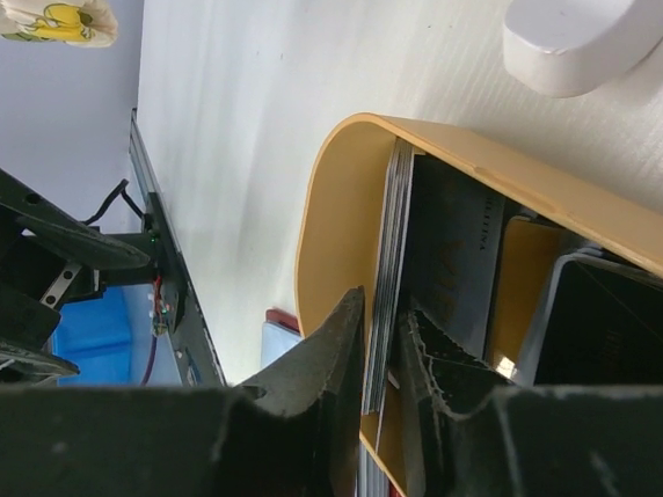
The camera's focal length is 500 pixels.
distant one of the spot at pixel (442, 207), the spot at pixel (159, 312): spot at pixel (159, 312)
the spot at pixel (326, 399) vs the spot at pixel (362, 268) farther: spot at pixel (362, 268)
closer one (the spot at pixel (460, 95), the spot at pixel (130, 238)): spot at pixel (460, 95)
